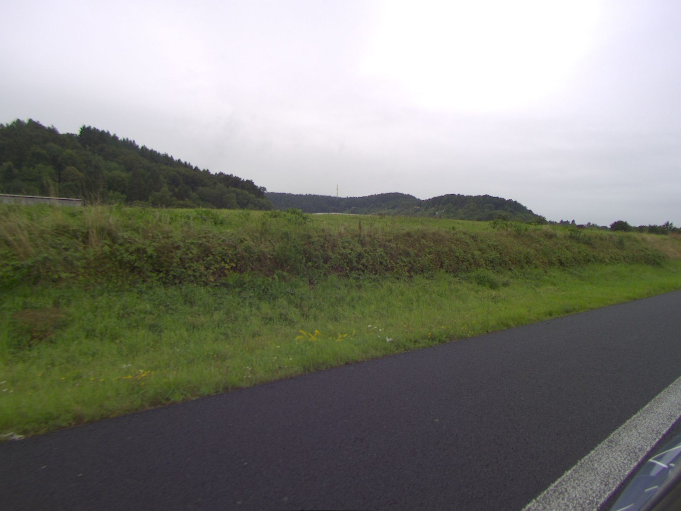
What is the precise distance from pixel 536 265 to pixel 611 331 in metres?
12.9

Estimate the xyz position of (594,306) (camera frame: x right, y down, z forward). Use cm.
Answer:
(752, 145, 1286)

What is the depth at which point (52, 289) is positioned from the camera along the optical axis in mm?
7180

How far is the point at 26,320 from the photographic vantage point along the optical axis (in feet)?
19.9

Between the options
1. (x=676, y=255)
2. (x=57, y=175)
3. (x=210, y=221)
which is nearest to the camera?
(x=57, y=175)

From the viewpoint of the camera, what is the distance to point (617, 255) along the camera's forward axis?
2815cm

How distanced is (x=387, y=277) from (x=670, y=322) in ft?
22.2

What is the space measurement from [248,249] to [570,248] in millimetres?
21554

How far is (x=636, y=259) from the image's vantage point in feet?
101

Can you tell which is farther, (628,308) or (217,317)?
(628,308)

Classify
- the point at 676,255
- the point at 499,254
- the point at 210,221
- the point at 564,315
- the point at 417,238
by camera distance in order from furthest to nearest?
1. the point at 676,255
2. the point at 499,254
3. the point at 417,238
4. the point at 210,221
5. the point at 564,315

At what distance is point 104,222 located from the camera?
877 cm

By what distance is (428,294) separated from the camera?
1253cm

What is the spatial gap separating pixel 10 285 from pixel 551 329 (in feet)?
32.2

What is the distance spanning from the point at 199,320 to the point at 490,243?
1488 cm

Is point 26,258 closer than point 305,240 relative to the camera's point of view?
Yes

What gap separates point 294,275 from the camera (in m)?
11.0

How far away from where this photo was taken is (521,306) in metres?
11.9

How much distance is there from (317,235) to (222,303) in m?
4.63

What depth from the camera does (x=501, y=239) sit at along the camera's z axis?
20240mm

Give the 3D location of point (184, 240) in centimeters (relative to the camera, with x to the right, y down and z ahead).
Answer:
(-362, -34, 962)

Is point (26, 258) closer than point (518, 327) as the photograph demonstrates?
Yes

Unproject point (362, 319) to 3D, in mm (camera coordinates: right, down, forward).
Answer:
(472, 1335, 9181)
